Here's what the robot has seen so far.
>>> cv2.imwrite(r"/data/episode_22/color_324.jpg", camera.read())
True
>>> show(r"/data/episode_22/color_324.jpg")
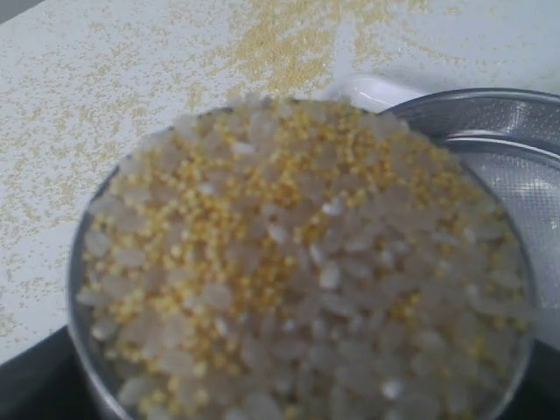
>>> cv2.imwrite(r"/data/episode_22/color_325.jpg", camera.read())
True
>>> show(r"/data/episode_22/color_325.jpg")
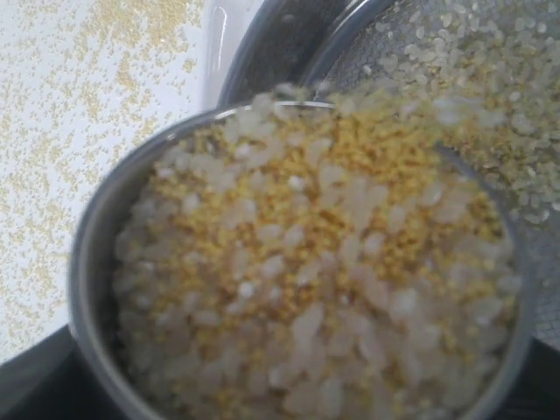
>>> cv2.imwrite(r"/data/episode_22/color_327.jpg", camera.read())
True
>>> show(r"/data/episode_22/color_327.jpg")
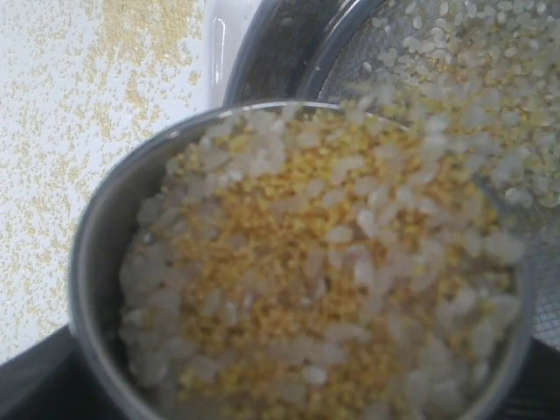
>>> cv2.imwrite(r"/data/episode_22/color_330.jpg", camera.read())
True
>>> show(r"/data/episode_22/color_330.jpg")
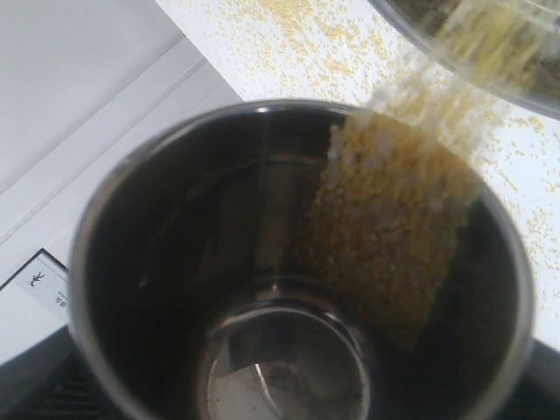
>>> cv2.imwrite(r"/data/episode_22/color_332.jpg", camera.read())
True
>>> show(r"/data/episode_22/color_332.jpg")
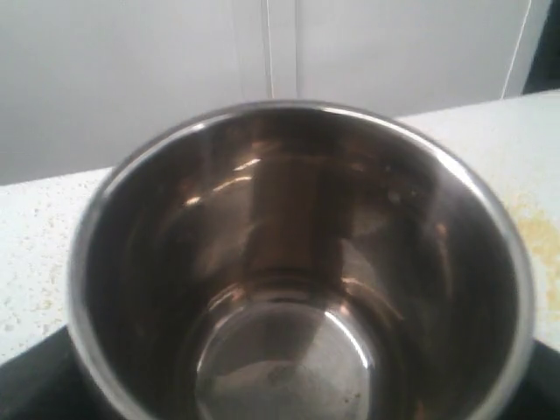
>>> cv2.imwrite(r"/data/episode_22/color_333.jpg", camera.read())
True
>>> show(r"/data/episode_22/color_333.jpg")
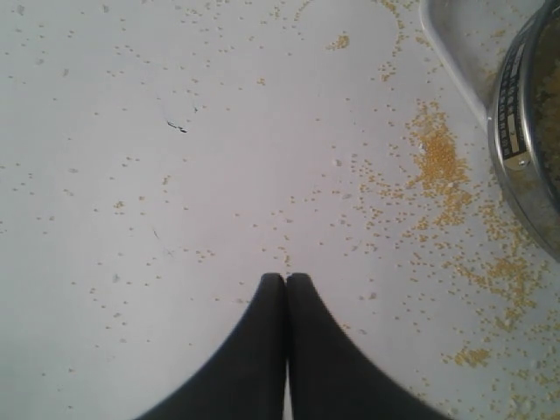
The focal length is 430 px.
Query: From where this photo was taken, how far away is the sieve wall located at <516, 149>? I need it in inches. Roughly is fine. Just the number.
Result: 9
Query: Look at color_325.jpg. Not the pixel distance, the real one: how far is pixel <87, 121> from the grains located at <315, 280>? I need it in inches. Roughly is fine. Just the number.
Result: 10
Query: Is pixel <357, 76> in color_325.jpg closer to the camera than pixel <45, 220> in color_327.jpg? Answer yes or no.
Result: Yes.
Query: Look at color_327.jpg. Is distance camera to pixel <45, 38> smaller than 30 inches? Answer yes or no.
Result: Yes.
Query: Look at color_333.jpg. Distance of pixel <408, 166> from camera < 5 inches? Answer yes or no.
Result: No.
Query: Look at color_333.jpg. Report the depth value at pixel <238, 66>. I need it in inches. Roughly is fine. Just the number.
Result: 11
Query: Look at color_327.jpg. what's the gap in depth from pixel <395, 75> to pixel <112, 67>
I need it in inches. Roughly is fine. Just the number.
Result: 5
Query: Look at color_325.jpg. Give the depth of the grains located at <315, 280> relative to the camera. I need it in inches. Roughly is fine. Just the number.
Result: 3
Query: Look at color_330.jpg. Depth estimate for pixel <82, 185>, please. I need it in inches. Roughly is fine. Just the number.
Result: 34
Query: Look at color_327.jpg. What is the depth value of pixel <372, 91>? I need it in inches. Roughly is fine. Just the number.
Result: 7
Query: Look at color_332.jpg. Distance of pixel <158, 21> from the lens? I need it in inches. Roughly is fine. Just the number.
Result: 30
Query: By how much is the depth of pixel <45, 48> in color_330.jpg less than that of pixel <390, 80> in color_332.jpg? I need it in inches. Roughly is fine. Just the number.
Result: 6
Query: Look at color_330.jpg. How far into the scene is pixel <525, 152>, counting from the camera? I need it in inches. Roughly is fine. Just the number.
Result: 10
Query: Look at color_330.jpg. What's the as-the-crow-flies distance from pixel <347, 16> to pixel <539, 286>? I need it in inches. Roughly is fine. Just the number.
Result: 11
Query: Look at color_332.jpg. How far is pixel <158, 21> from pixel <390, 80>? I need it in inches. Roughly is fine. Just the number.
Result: 20
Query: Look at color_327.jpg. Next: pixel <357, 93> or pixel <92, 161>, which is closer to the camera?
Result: pixel <357, 93>
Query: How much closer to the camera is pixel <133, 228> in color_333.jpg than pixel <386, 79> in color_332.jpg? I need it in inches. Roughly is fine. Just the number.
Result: 27
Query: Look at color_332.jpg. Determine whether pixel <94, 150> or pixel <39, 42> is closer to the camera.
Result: pixel <39, 42>
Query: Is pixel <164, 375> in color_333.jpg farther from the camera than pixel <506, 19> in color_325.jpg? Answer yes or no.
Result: Yes.
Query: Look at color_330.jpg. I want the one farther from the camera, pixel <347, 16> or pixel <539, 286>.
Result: pixel <539, 286>
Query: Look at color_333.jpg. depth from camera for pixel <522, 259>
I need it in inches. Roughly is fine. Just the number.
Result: 10
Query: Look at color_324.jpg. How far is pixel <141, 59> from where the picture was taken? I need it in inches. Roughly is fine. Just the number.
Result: 15
